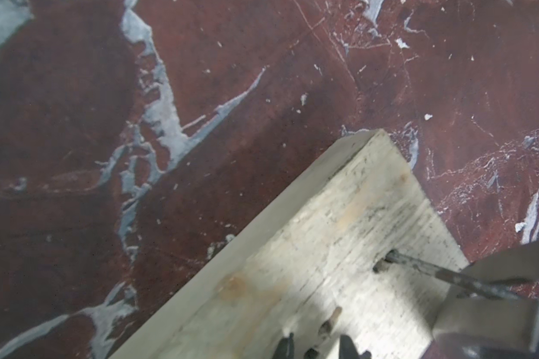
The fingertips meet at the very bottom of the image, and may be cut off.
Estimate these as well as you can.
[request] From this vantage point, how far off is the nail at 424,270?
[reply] roughly 106mm
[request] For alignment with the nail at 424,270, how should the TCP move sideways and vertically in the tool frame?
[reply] right: 40mm and up: 14mm
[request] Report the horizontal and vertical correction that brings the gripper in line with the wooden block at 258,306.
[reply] left: 18mm and up: 11mm
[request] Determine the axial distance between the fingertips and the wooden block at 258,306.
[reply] roughly 6mm
